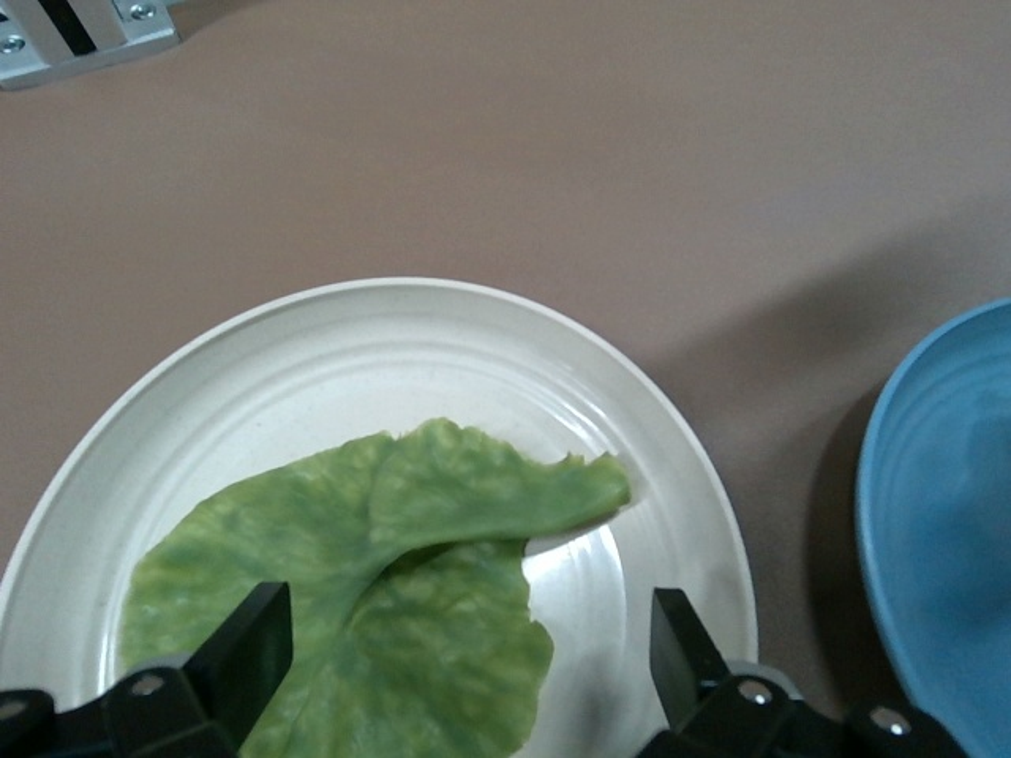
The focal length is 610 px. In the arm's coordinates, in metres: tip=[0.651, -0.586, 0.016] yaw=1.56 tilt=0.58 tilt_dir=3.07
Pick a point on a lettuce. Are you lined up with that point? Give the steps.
Lettuce: pixel (379, 586)
Where the gripper would land: (473, 622)
Offset right in the picture ~ -0.027 m
Offset up in the picture ~ 0.010 m
Picture right, in the arm's axes = (cos(yaw), sin(yaw)) = (cos(1.56), sin(1.56)) = (0.011, 1.000)
Picture up, in the arm's axes = (-sin(yaw), cos(yaw)) = (-1.000, 0.011)
Move = offset right * picture right + offset up * picture up = -0.027 * (0.011, 1.000) + 0.010 * (-1.000, 0.011) = (-0.010, -0.027) m
New position = tip + move = (0.651, -0.586) + (-0.010, -0.027) = (0.641, -0.613) m
Length of the move = sqrt((-0.010)**2 + (-0.027)**2) = 0.029 m
Lined up (within 0.02 m)? 0.029 >= 0.02, so no
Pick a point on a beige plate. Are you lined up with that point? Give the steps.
Beige plate: pixel (395, 340)
Where the gripper would land: (473, 622)
Offset right in the picture ~ -0.028 m
Offset up in the picture ~ 0.093 m
Picture right, in the arm's axes = (cos(yaw), sin(yaw)) = (cos(1.56), sin(1.56)) = (0.011, 1.000)
Picture up, in the arm's axes = (-sin(yaw), cos(yaw)) = (-1.000, 0.011)
Move = offset right * picture right + offset up * picture up = -0.028 * (0.011, 1.000) + 0.093 * (-1.000, 0.011) = (-0.093, -0.027) m
New position = tip + move = (0.651, -0.586) + (-0.093, -0.027) = (0.558, -0.613) m
Length of the move = sqrt((-0.093)**2 + (-0.027)**2) = 0.097 m
Lined up (within 0.02 m)? 0.097 >= 0.02, so no
